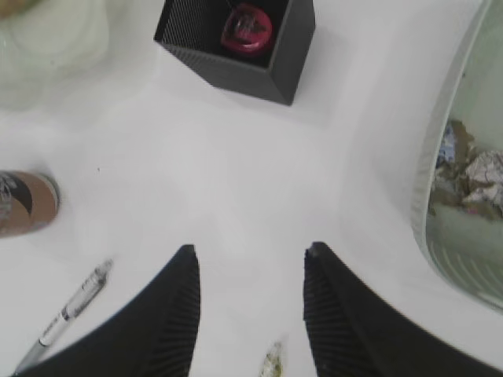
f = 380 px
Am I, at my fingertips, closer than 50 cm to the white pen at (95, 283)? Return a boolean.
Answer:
true
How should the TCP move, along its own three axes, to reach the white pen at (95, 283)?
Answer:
left by 13.0 cm / down by 15.0 cm / forward by 16.9 cm
